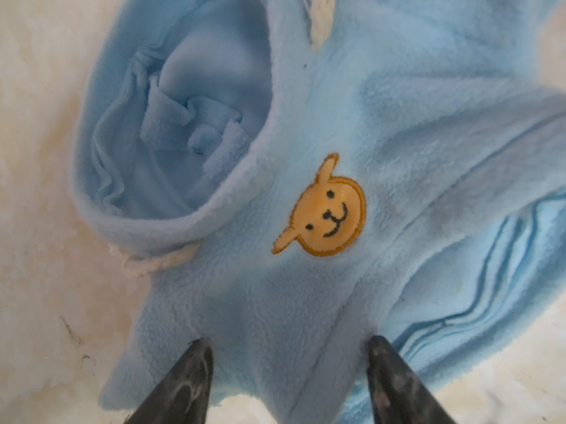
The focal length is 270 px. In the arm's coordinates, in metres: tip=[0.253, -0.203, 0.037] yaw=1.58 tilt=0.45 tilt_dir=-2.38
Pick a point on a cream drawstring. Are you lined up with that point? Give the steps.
Cream drawstring: pixel (320, 10)
Going straight down, the gripper lands at: (286, 350)
Error right in the picture: about 0.013 m
Error up in the picture: about 0.101 m
Picture right, in the arm's axes = (cos(yaw), sin(yaw)) = (cos(1.58), sin(1.58)) = (-0.009, 1.000)
Picture up, in the arm's axes = (-sin(yaw), cos(yaw)) = (-1.000, -0.009)
Move = error right * picture right + error up * picture up = 0.013 * (-0.009, 1.000) + 0.101 * (-1.000, -0.009) = (-0.101, 0.012) m
Goal = tip + move = (0.253, -0.203) + (-0.101, 0.012) = (0.152, -0.191) m
Distance to move = sqrt((-0.101)^2 + 0.012^2) = 0.102 m
Lined up (within 0.02 m)? 0.102 >= 0.02, so no
